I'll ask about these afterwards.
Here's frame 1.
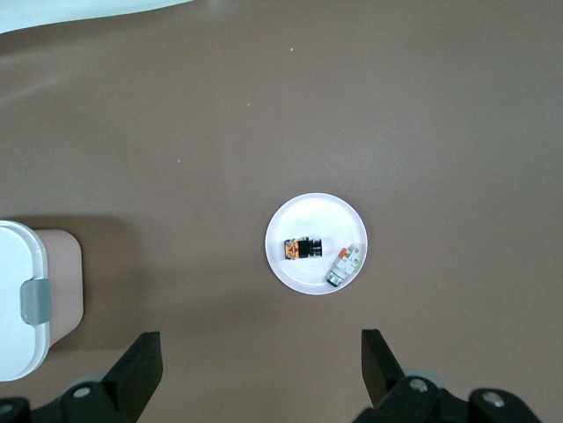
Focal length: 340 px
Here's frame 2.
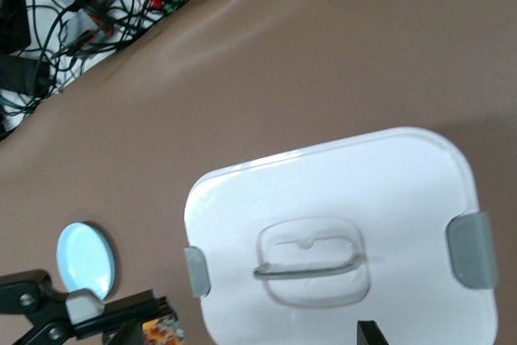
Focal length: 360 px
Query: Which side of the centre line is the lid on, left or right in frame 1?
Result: left
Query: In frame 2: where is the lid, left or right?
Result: right
